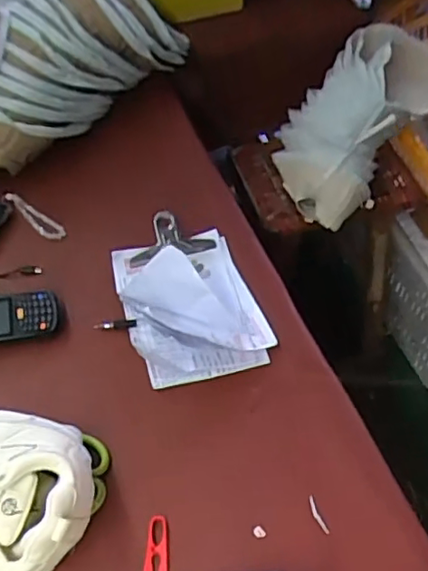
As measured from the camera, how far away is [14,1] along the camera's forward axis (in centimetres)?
95.6

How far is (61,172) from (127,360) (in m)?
0.38

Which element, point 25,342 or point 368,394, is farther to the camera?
point 368,394

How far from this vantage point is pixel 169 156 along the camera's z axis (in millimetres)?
1105

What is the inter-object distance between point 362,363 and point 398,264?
292mm

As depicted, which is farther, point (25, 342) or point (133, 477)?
point (25, 342)

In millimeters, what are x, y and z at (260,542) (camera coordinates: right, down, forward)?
(48, 269, 588)

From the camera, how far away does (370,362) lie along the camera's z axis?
1473 millimetres

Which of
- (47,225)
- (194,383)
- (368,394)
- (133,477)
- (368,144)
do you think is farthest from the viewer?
(368,394)

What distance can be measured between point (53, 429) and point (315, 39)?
0.91 m

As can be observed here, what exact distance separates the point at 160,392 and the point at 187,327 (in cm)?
9.2

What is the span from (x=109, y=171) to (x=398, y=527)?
0.72 metres

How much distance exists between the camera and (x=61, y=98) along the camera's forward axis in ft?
3.03

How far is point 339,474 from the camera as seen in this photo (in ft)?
2.11

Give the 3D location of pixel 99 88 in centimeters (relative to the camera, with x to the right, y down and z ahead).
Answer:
(-17.1, -28.8, 96.3)

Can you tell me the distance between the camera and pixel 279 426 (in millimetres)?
684

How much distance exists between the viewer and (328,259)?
1.35 meters

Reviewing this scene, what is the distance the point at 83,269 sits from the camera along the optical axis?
0.81 meters

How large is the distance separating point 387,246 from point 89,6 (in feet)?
2.28

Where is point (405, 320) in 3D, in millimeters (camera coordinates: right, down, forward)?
(453, 86, 1398)

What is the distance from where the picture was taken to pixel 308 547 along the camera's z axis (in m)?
0.58

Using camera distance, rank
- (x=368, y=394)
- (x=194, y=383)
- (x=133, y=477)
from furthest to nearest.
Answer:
(x=368, y=394) → (x=194, y=383) → (x=133, y=477)
